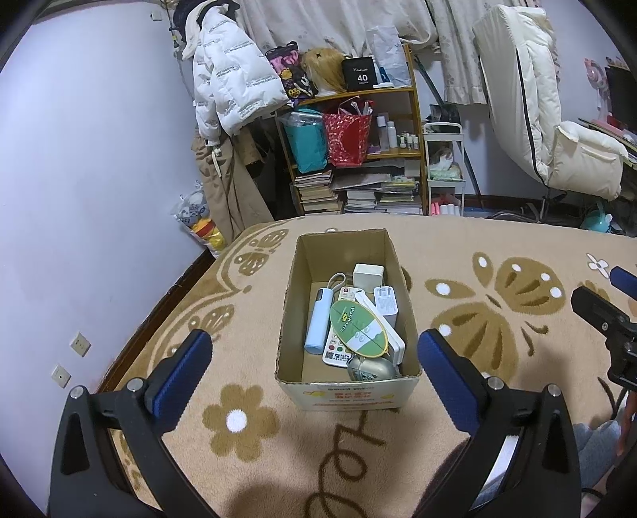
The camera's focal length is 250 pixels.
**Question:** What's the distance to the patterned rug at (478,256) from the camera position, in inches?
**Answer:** 16.5 in

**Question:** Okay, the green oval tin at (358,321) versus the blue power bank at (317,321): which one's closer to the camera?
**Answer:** The green oval tin

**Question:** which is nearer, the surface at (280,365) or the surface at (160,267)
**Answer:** The surface at (280,365)

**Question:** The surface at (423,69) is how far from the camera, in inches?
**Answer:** 35.6 in

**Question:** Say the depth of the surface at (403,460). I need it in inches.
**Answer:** 7.8 in

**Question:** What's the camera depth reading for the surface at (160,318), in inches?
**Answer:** 42.3 in

